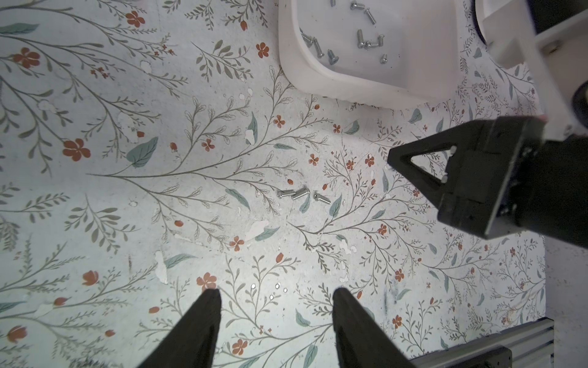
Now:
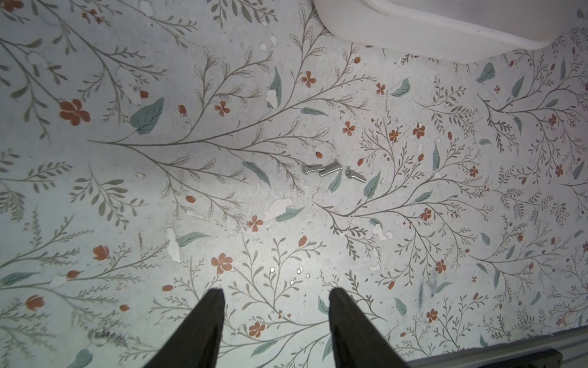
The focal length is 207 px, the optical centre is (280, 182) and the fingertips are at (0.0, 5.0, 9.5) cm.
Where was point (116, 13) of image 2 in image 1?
[120, 70]
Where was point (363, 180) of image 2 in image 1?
[328, 202]
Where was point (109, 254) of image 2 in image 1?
[99, 279]
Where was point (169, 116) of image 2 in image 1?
[162, 152]
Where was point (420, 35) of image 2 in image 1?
[359, 92]
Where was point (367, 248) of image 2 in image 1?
[335, 261]
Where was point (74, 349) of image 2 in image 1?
out of view
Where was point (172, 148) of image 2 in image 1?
[164, 179]
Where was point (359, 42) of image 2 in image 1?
[317, 94]
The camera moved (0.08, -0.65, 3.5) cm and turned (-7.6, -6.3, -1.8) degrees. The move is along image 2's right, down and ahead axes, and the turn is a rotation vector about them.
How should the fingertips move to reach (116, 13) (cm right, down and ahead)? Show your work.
Same point in image 1: (120, 70)
Lens distortion: small
Without the rotation = (120, 70) rotated by (7.6, 6.3, 1.8) degrees = (146, 37)
Shift in x = 146 − 116 = 30 px
Pixels from centre = 146 − 280 = -134 px
Depth = (focal length × move right − pixels from centre × move ahead) ÷ shift = (207 × 0.08 − (-134) × 3.5) ÷ 30 = (16.56 − (-469)) ÷ 30 = 485.56 ÷ 30 = 16.2 cm
Right of the camera ≈ -12.9 cm
Down from the camera ≈ -12.5 cm
From the fingertips = (right, down, depth) − fingertips = (-12.9, -12.5, 16.2) − (0.0, 5.0, 9.5) = (-12.9, -17.5, 6.7) cm
If I closed now, would that point be between the fingertips? no
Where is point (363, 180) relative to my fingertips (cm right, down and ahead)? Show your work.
Same point in image 1: (328, 202)
Lens distortion: small
Without the rotation = (328, 202) rotated by (7.6, 6.3, 1.8) degrees = (352, 177)
Shift in x = 352 − 363 = -11 px
Pixels from centre = 352 − 280 = 72 px
Depth = (focal length × move right − pixels from centre × move ahead) ÷ shift = (207 × 0.08 − 72 × 3.5) ÷ (-11) = (16.56 − 252) ÷ (-11) = -235.44 ÷ (-11) = 21.4 cm
Right of the camera = (x − centre x) × depth ÷ focal length = (363 − 280) × 21.4 ÷ 207 = 8.6 cm
Down from the camera = (y − centre y) × depth ÷ focal length = (180 − 182) × 21.4 ÷ 207 = -0.2 cm
From the fingertips = (right, down, depth) − fingertips = (8.6, -0.2, 21.4) − (0.0, 5.0, 9.5) = (8.6, -5.2, 11.9) cm
If I closed now, would that point be between the fingertips? no
